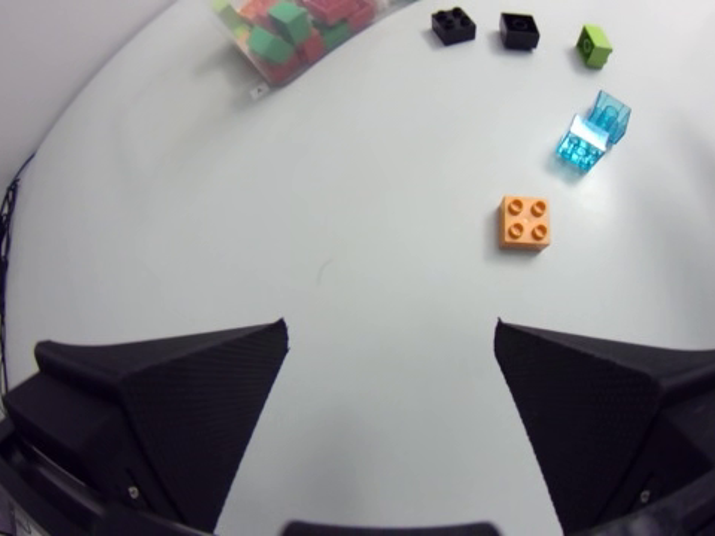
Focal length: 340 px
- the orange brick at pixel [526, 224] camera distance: 19.7 centimeters
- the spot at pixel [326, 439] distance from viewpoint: 21.7 centimeters
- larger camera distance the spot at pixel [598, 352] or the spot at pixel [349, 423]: the spot at pixel [349, 423]
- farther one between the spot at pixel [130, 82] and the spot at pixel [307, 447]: the spot at pixel [130, 82]
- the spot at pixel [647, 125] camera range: 19.6 centimeters
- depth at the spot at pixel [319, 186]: 25.1 centimeters
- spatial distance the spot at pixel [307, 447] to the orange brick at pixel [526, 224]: 21.7 centimeters
